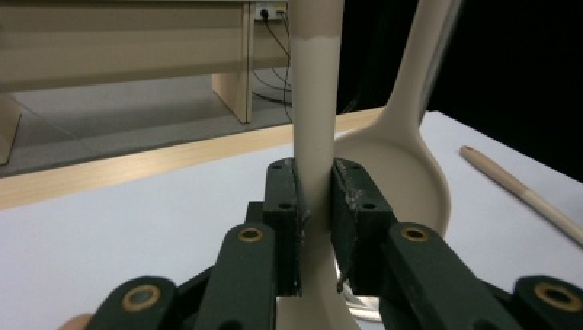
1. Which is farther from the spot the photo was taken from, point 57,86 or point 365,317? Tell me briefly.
Point 57,86 is the farther one.
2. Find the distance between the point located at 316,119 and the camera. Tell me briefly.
About 9.2cm.
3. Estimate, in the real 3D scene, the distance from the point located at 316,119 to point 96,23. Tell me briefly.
It's about 157.6cm.
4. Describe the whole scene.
A dark gripper holds a beige utensil upright by its shaft above a white tabletop with a light wooden edge. Behind it is another beige utensil with a broad, rounded head, and a slim beige handle lies to the right. In the background there is a desk with cables hanging near a power outlet on a grey floor.
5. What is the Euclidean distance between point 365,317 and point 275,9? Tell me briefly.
I'd say 162.6cm.
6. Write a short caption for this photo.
A dark gripper grasps a beige kitchen utensil over a white table.
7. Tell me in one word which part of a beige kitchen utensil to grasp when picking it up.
Handle
